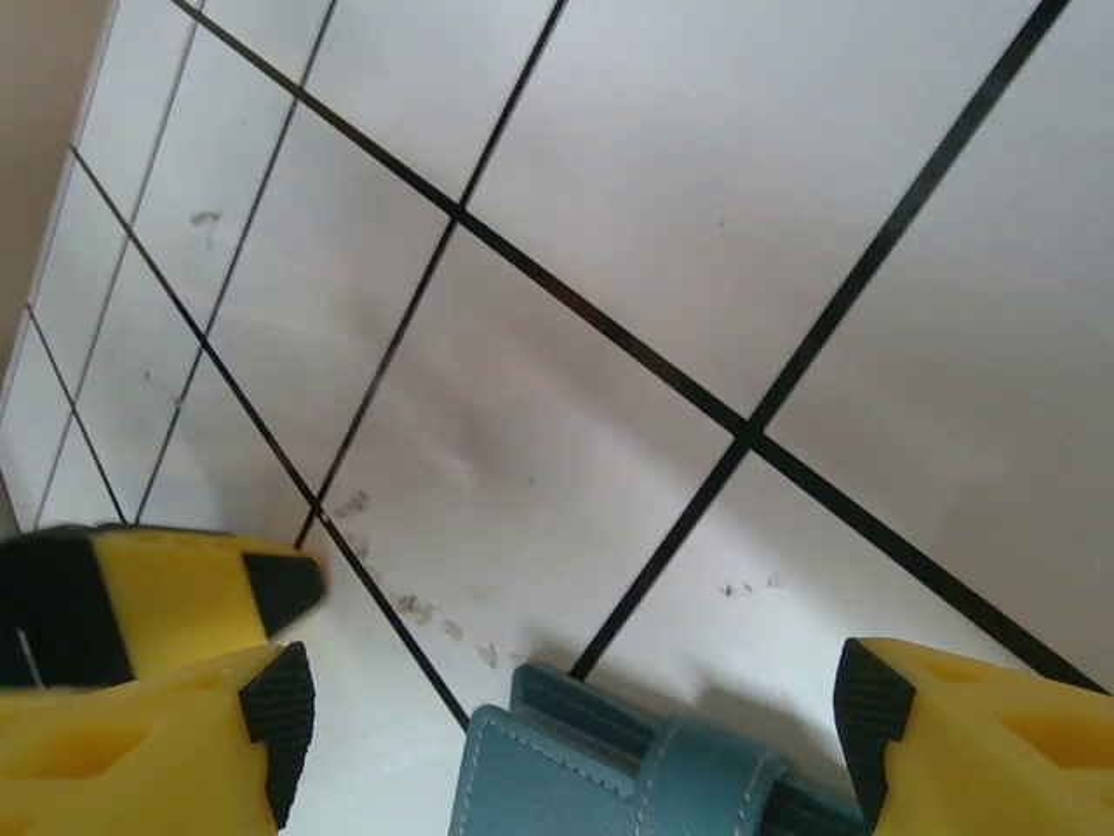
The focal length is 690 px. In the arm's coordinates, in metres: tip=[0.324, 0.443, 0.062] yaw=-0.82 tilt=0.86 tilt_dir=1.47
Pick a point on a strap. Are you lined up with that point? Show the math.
Strap: pixel (705, 782)
Going straight down, the gripper lands at: (720, 633)
Error right in the picture: about 0.002 m
Error up in the picture: about -0.023 m
Picture right, in the arm's axes = (cos(yaw), sin(yaw)) = (cos(-0.82), sin(-0.82)) = (0.682, -0.731)
Picture up, in the arm's axes = (-sin(yaw), cos(yaw)) = (0.731, 0.682)
Move = error right * picture right + error up * picture up = 0.002 * (0.682, -0.731) + (-0.023) * (0.731, 0.682) = (-0.015, -0.017) m
Target = tip + move = (0.324, 0.443) + (-0.015, -0.017) = (0.309, 0.426) m
Length of the move = sqrt((-0.015)^2 + (-0.017)^2) = 0.023 m
Lined up (within 0.02 m)? 0.023 >= 0.02, so no
